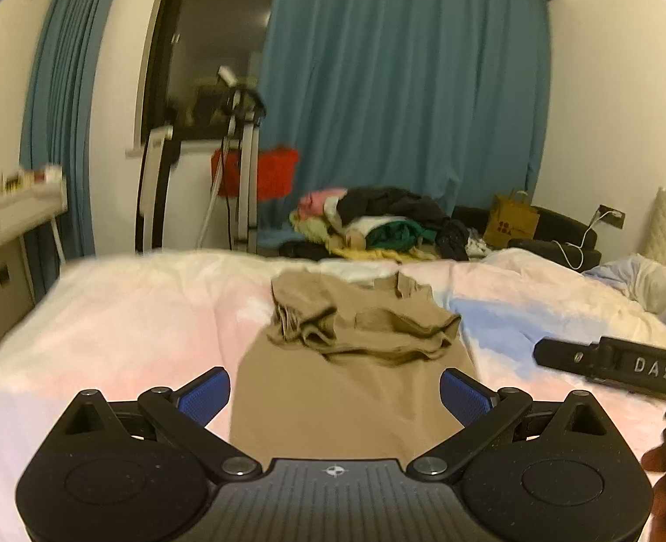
For this image, determine the depth of the tan garment at (x=350, y=363).
A) 377 mm B) 707 mm
=> A
For this image, determine the depth of the brown paper bag at (x=509, y=214).
A) 414 mm B) 1590 mm C) 3116 mm D) 811 mm
=> B
For this image, determine the depth of the pastel bedspread at (x=127, y=319).
A) 99 mm B) 803 mm C) 198 mm D) 399 mm
=> D
For this image, determine the depth of the surface at (x=311, y=431).
A) 278 mm B) 176 mm C) 71 mm D) 112 mm
=> A
For this image, determine the depth of the surface at (x=283, y=344).
A) 180 mm B) 389 mm C) 1816 mm D) 840 mm
=> B
